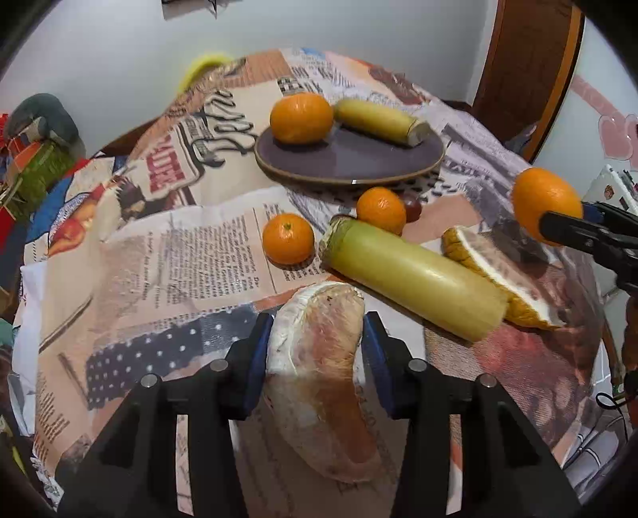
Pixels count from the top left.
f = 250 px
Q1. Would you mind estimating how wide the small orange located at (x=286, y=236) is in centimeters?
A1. 3.2 centimetres.

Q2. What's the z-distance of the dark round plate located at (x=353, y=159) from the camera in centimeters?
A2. 22.0 centimetres.

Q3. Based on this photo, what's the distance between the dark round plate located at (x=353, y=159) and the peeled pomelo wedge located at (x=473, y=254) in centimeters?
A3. 14.2 centimetres.

